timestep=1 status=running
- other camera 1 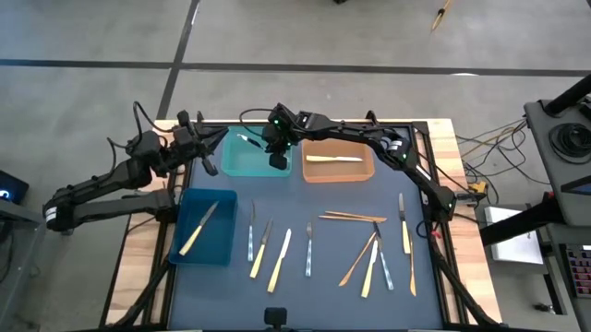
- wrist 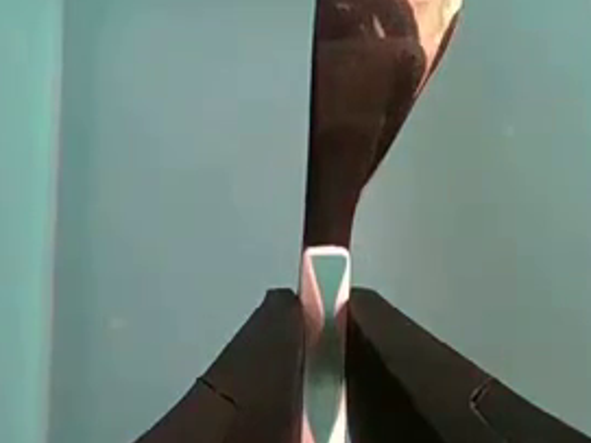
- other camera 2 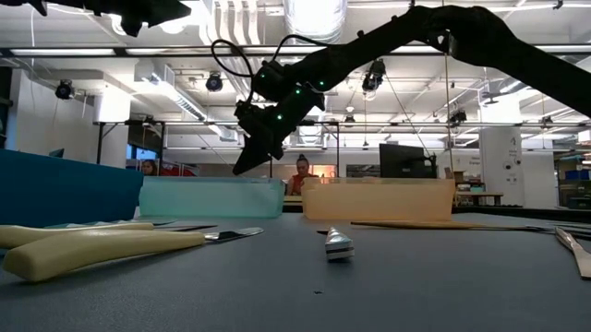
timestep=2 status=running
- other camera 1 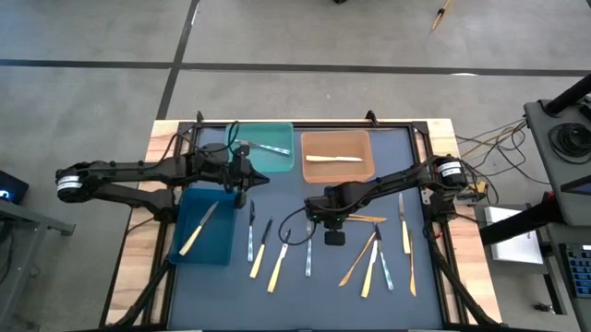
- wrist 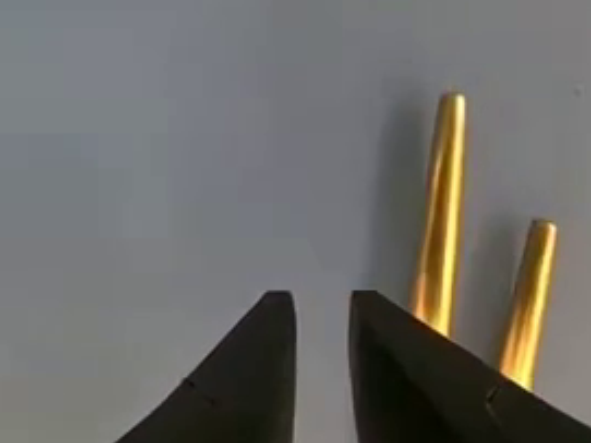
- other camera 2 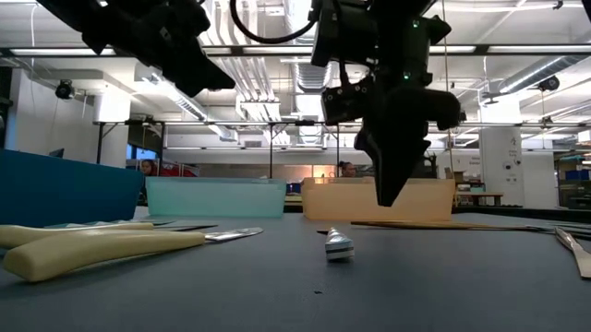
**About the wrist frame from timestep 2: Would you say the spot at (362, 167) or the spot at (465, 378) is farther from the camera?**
spot at (362, 167)

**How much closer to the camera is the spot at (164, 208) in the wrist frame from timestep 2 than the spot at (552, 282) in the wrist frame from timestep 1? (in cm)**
6.7

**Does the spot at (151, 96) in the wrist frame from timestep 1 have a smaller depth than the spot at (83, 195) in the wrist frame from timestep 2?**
Nope.

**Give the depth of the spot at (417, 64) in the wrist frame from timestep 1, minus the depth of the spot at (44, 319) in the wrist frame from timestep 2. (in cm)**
-3.1

